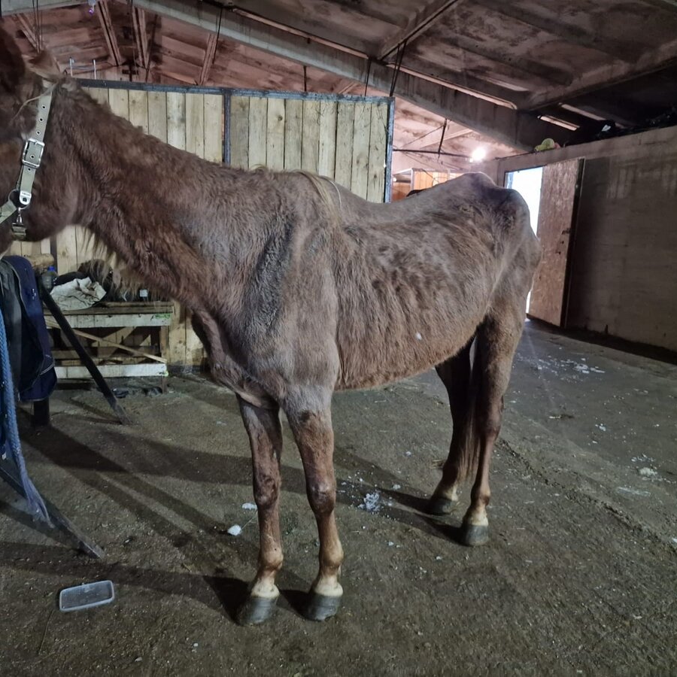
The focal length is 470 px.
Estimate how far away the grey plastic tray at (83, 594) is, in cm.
203.5
